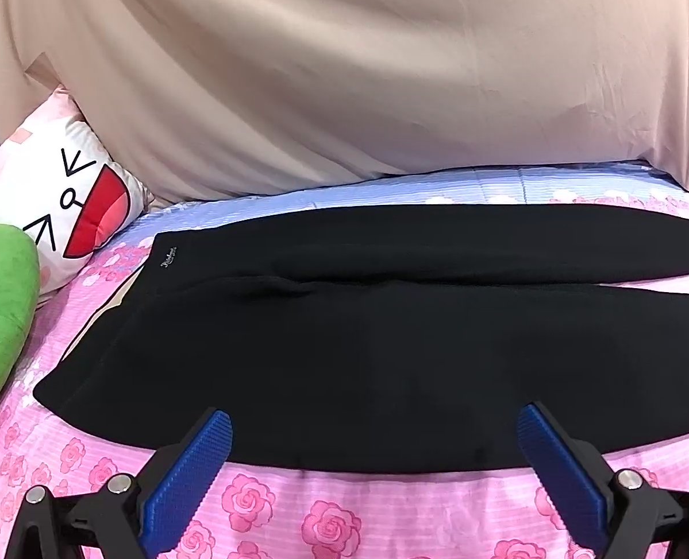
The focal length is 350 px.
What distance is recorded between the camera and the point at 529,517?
0.144m

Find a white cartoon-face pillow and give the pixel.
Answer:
[50, 206]

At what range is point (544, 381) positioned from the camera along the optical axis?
0.240 m

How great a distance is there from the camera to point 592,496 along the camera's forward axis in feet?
0.180

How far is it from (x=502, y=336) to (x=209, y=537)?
0.275 metres

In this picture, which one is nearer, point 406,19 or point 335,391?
point 335,391

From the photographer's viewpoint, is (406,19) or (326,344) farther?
(406,19)

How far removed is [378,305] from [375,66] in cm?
31.6

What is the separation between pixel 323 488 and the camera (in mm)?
187

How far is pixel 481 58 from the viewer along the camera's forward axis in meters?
0.397

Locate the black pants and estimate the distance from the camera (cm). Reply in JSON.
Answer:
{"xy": [404, 344], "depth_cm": 29.3}

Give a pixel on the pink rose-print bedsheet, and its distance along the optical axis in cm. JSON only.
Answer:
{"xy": [353, 539], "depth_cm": 15.6}

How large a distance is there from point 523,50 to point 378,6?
208mm

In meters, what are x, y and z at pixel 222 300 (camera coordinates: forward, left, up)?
(0.366, 0.131, -0.021)

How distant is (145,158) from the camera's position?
0.566 metres

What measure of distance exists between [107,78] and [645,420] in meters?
0.854

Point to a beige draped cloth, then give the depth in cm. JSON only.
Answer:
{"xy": [375, 63], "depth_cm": 40.7}

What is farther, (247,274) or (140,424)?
(247,274)

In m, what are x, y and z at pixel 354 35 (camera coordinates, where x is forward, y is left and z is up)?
(0.394, -0.006, 0.328)

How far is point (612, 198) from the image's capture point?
45.7 cm

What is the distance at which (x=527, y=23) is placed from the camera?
348mm
